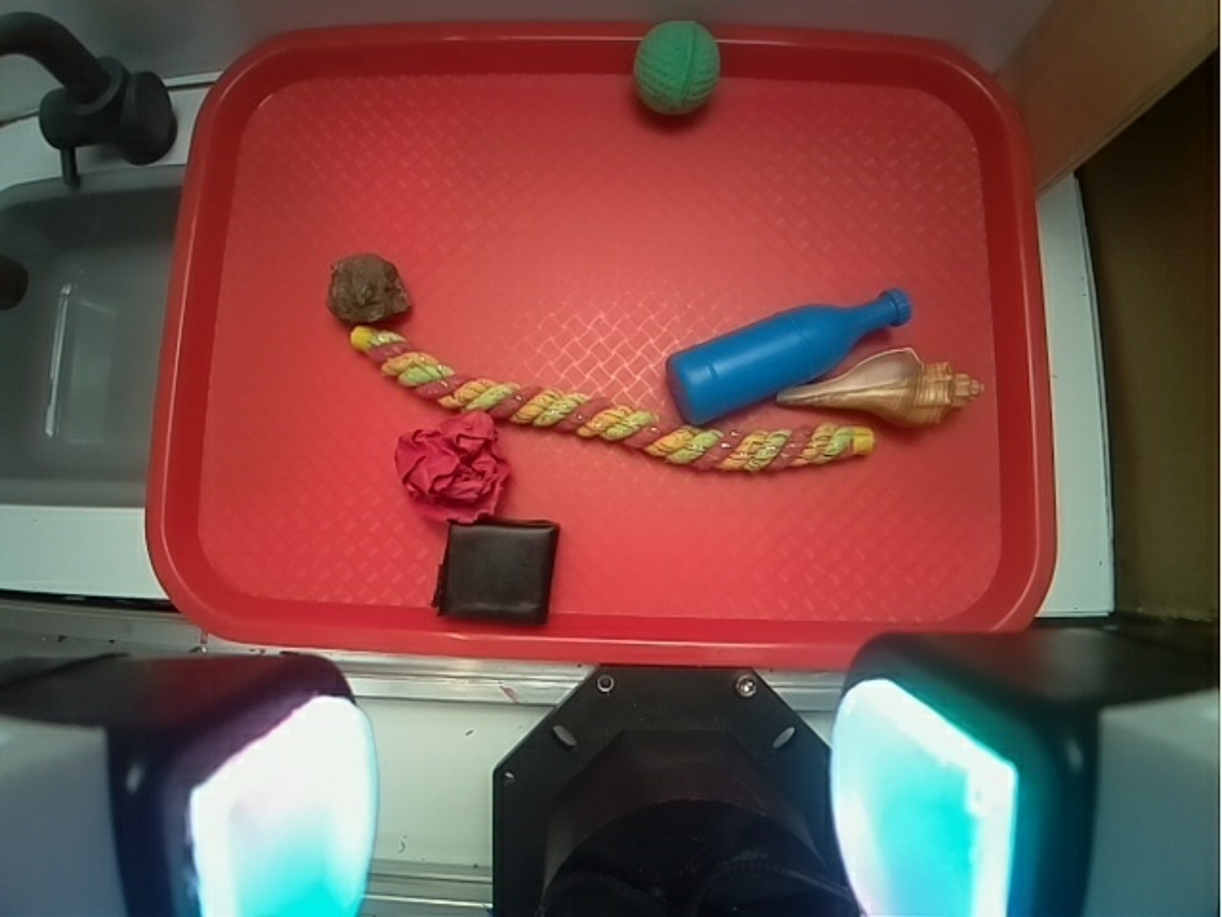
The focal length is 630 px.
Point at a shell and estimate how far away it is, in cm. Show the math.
Location: (883, 390)
Opposite edges: (876, 415), (887, 351)
Apparent size = √((887 - 876)² + (415 - 351)²) = 65 px
Physical size ≈ 3.0 cm
Depth = focal length · physical size / apparent size = 630 · 3.0 / 65 = 29.1 cm
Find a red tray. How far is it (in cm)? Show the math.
Location: (573, 190)
Opposite edges: (166, 330), (1045, 357)
Apparent size = √((1045 - 166)² + (357 - 330)²) = 879 px
Physical size ≈ 41.9 cm
Depth = focal length · physical size / apparent size = 630 · 41.9 / 879 = 30.0 cm
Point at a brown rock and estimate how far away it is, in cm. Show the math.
Location: (365, 287)
Opposite edges: (329, 290), (407, 290)
Apparent size = 407 - 329 = 78 px
Physical size ≈ 3.7 cm
Depth = focal length · physical size / apparent size = 630 · 3.7 / 78 = 29.9 cm
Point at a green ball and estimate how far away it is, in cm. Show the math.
Location: (674, 67)
Opposite edges: (634, 68), (718, 68)
Apparent size = 718 - 634 = 84 px
Physical size ≈ 4.0 cm
Depth = focal length · physical size / apparent size = 630 · 4.0 / 84 = 30.0 cm
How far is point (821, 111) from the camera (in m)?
0.312
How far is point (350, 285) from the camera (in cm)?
29.4
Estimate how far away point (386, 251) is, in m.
0.312
